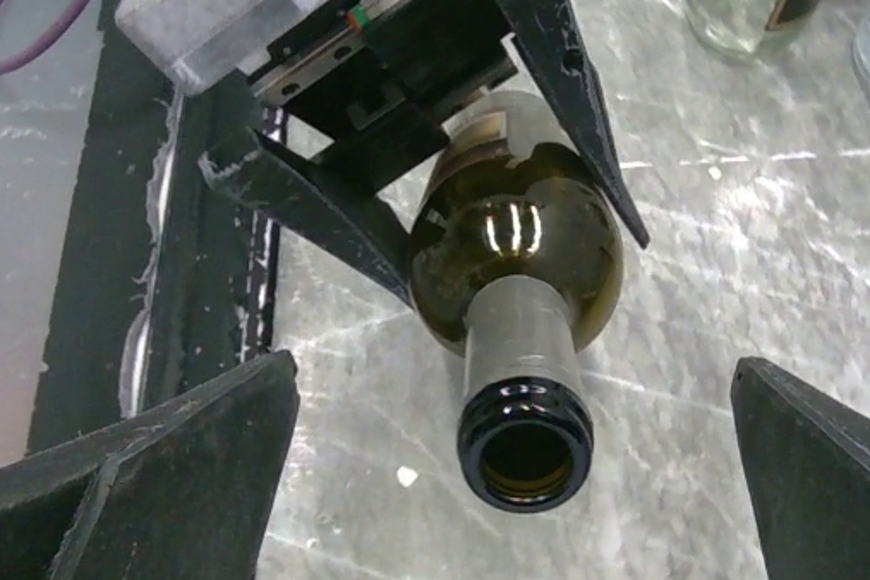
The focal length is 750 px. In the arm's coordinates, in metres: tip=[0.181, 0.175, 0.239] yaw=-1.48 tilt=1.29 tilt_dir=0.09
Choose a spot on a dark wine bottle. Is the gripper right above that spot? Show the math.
Dark wine bottle: pixel (517, 235)
Spot straight below the gripper: (510, 381)
Error right in the image ≈ -0.001 m
Error up in the image ≈ 0.059 m
Image right, in the arm's axes = (cos(yaw), sin(yaw)) = (cos(-1.48), sin(-1.48)) = (0.091, -0.996)
Image up, in the arm's axes = (-sin(yaw), cos(yaw)) = (0.996, 0.091)
Move = error right * image right + error up * image up = -0.001 * (0.091, -0.996) + 0.059 * (0.996, 0.091) = (0.059, 0.006) m
New position = tip + move = (0.181, 0.175) + (0.059, 0.006) = (0.240, 0.181) m
Length of the move = sqrt(0.059^2 + 0.006^2) = 0.059 m
Lined up (within 0.02 m)? 0.059 >= 0.02, so no
